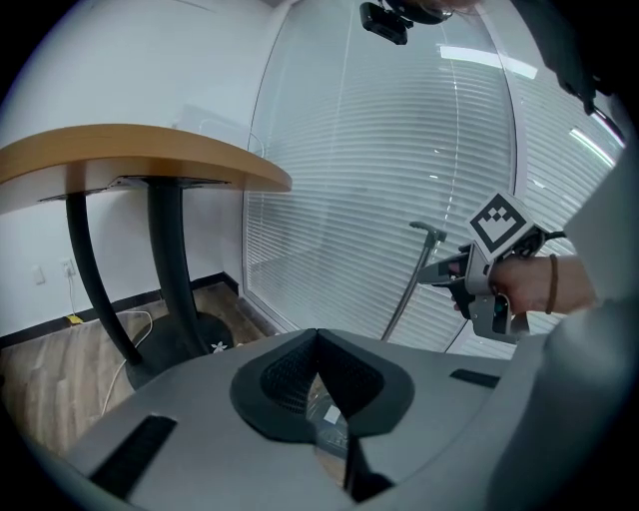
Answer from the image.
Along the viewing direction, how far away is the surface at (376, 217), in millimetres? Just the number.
405
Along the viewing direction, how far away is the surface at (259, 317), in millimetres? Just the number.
799
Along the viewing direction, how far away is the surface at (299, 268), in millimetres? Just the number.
624
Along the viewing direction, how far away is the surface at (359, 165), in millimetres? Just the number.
397
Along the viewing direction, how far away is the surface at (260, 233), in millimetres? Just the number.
729
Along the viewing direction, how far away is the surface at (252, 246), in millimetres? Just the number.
793
